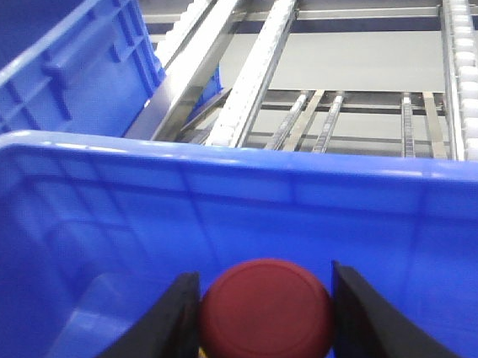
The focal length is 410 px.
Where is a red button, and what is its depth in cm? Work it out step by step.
Position in the image: (266, 318)
Endpoints: (200, 321), (333, 321)
Size in pixels = 333 - 200 = 133 px
Actual size: about 3.5 cm
Distance = focal length * actual size / size in pixels = 410 * 3.5 / 133 = 10.8 cm
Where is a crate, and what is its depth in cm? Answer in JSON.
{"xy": [100, 218], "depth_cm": 30.7}
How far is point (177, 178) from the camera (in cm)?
24.9
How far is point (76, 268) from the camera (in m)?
0.35
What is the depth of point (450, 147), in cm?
46.3
